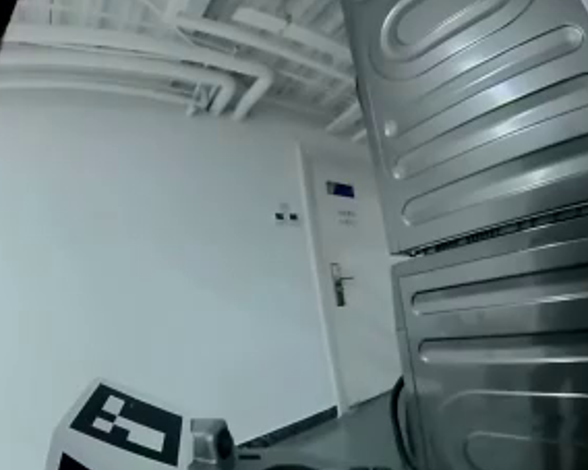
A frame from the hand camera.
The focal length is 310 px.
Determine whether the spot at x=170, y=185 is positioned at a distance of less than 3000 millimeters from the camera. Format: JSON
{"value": true}
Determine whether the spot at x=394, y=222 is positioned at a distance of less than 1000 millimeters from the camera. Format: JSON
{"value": true}
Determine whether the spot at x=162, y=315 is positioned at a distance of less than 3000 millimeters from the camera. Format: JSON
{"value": true}
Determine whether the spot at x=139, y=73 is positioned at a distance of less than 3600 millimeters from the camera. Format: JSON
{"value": true}
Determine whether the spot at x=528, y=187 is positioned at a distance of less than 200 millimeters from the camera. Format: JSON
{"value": false}
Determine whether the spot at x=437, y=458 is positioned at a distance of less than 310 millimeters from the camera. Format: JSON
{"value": false}
